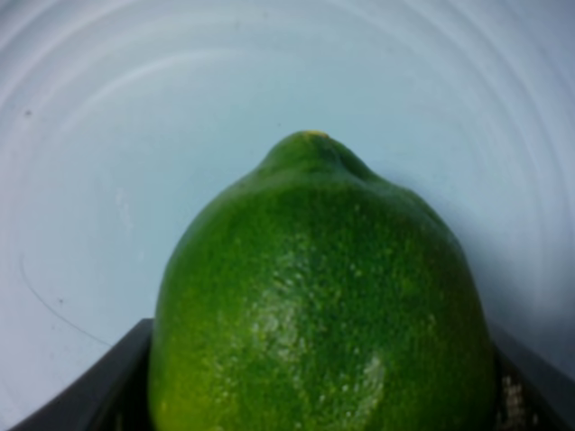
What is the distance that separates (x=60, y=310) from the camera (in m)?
0.170

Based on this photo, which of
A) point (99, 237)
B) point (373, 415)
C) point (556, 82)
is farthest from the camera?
point (99, 237)

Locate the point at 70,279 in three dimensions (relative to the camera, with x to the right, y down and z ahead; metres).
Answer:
(-0.066, 0.019, 0.169)

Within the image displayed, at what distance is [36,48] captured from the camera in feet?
0.501

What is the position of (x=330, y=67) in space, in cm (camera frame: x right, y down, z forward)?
(1.2, -4.3, 15.8)

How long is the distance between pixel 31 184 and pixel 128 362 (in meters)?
0.093

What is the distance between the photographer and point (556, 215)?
0.511ft

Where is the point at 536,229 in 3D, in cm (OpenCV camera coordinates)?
(7.1, 0.4, 15.9)

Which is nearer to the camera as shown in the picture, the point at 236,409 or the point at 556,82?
the point at 236,409

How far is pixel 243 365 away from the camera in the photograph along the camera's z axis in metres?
0.080

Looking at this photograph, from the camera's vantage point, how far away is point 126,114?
0.161 meters

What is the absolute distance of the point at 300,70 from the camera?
0.520 feet

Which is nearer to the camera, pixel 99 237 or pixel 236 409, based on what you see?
pixel 236 409

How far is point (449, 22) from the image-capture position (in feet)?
0.493

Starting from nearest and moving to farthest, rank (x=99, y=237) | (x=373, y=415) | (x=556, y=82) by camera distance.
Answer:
(x=373, y=415) < (x=556, y=82) < (x=99, y=237)

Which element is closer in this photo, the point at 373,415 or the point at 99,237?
the point at 373,415

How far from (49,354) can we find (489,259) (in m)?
0.137

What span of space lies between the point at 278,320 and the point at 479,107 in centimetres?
10.6

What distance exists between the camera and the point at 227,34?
15.6 cm

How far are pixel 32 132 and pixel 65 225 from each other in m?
0.028

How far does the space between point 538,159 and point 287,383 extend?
11.2cm

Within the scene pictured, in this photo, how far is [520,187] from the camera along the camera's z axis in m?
0.158
